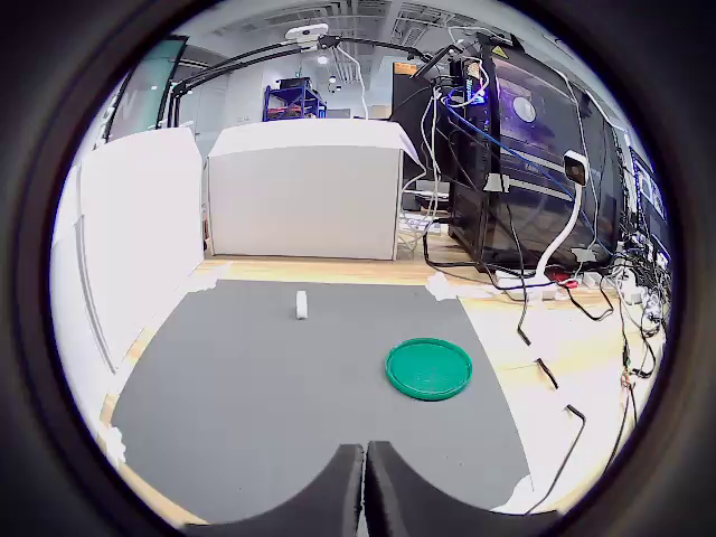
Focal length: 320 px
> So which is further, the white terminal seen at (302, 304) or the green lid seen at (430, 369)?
The white terminal sits farther back.
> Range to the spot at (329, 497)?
About 4.3 centimetres.
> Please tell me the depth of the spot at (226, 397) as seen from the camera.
Somewhere near 23.8 centimetres.
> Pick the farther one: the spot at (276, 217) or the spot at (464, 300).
The spot at (276, 217) is more distant.
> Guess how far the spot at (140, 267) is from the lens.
Maybe 30.5 centimetres.
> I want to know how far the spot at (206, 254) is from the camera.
Roughly 55.6 centimetres.
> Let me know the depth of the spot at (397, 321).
Somewhere near 37.1 centimetres.
